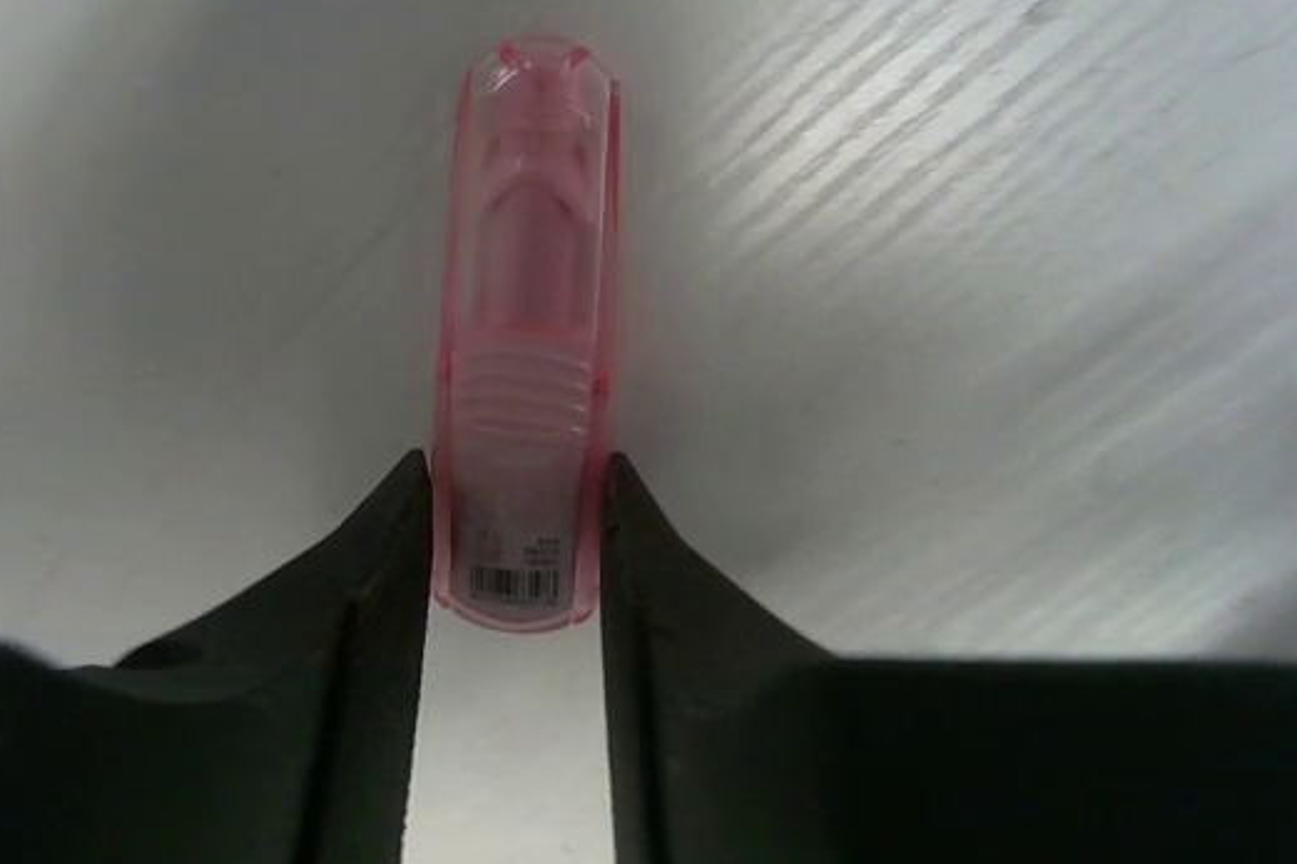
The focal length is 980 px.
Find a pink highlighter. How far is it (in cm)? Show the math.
Pixel: (529, 270)
Endpoints: (514, 631), (540, 39)
Apparent size = √((540 − 514)² + (631 − 39)²) = 593 px
True size ≈ 8.2 cm
Depth = focal length × true size / apparent size = 980 × 8.2 / 593 = 13.6 cm
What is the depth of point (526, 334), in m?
0.131
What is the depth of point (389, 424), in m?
0.149
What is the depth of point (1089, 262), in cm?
13.1
